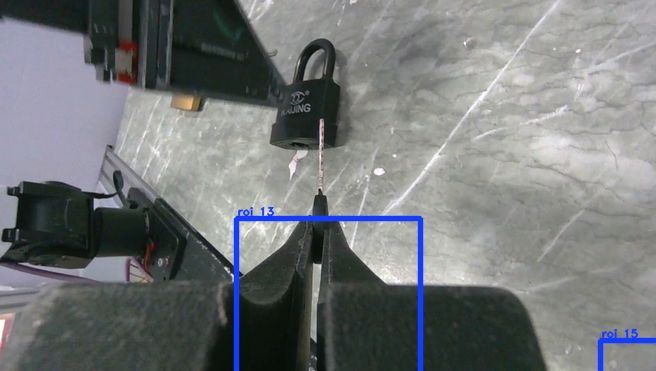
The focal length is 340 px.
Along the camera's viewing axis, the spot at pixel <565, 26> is 16.5 centimeters out.
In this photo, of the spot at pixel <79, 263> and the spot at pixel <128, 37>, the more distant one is the spot at pixel <79, 263>.
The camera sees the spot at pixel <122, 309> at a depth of 3.2 centimeters.
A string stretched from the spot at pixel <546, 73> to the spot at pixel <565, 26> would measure 2.4 centimeters.
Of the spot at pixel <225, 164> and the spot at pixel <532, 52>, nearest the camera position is the spot at pixel <532, 52>.
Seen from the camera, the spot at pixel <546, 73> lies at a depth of 16.8 centimeters.
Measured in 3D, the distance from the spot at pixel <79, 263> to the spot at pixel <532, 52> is 47.5 centimeters.
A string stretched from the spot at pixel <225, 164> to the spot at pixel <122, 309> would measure 34.3 centimeters.
